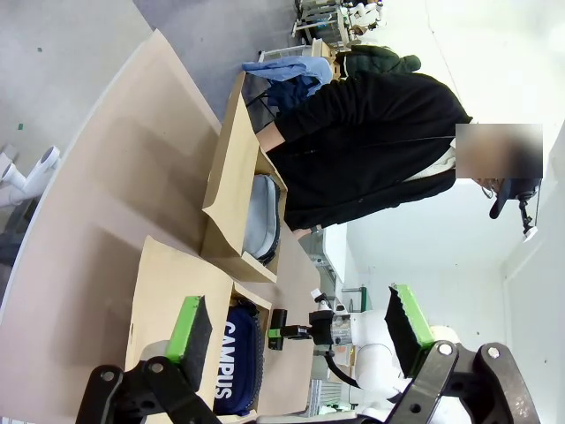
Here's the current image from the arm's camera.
Please report how much more distance separates the camera from pixel (478, 28) than from pixel (23, 284). I need it in cm.
266.3

What's the z-distance of pixel (407, 340) from the camera? I need it in cm.
11.4

Distance of pixel (332, 396) from the lens? I need it in cm.
224.1

